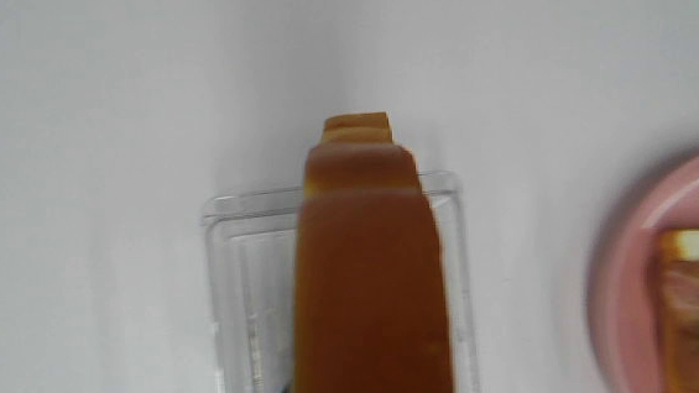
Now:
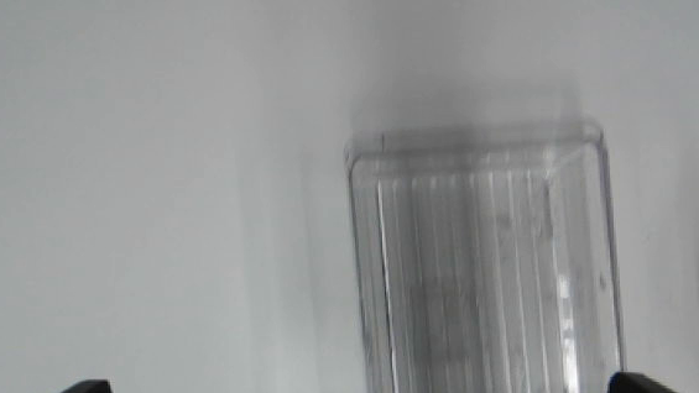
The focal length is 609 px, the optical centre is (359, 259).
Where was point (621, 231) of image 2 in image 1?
[482, 279]
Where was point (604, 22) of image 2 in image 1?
[455, 78]
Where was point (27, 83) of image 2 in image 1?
out of view
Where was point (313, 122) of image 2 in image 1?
[168, 182]
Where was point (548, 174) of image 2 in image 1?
hidden
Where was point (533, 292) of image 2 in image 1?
hidden
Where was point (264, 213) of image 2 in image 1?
[117, 280]
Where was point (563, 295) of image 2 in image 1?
hidden
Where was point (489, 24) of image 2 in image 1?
[345, 79]
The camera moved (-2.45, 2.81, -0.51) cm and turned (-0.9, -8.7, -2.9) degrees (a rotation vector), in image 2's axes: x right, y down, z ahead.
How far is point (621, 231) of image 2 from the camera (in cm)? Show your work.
In image 1: (482, 279)
Lens distortion: small
With the camera's turn undone = (482, 279) rotated by (0.9, 8.7, 2.9) degrees = (581, 279)
Shift in y = 279 − 231 = 48 px
Pixels from centre = 279 − 259 = 20 px
Depth = (focal length × move down − pixels from centre × move ahead) ÷ shift = (609 × 2.81 − 20 × (-0.51)) ÷ 48 = (1711.29 − (-10.2)) ÷ 48 = 1721.49 ÷ 48 = 35.9 cm
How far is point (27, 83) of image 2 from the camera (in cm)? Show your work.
In image 1: out of view, so can't triangulate
Depth ≈ 35.9 cm
